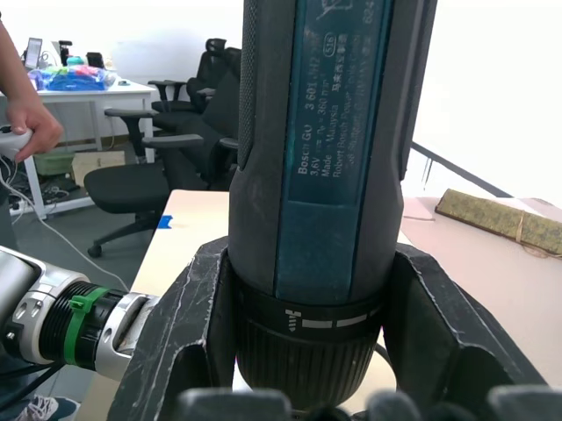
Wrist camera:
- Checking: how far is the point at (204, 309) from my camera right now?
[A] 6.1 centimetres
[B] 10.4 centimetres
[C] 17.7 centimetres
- A
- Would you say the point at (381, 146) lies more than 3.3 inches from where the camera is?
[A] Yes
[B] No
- B
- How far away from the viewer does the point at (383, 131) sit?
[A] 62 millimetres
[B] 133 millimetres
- A
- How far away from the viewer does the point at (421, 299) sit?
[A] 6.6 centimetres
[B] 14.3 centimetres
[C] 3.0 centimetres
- A
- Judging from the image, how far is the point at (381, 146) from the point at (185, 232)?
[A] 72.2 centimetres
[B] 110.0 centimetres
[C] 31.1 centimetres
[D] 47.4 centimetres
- D
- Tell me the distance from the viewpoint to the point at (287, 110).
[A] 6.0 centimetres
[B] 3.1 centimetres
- A
